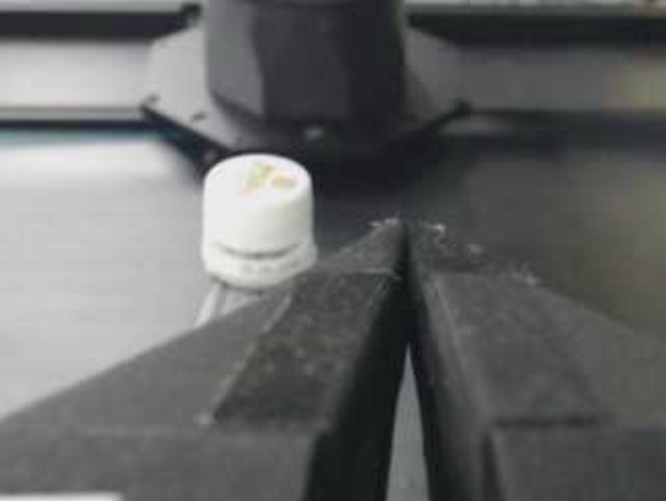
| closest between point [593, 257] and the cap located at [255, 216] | The cap located at [255, 216]. |
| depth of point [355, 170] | 0.784 m. |
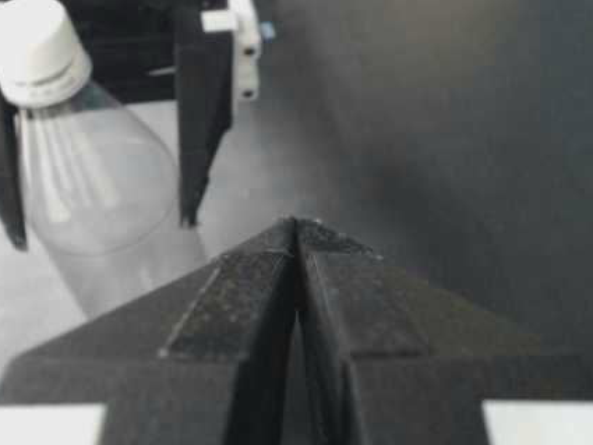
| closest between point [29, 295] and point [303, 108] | Point [29, 295]. |
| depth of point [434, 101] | 0.568 m. |
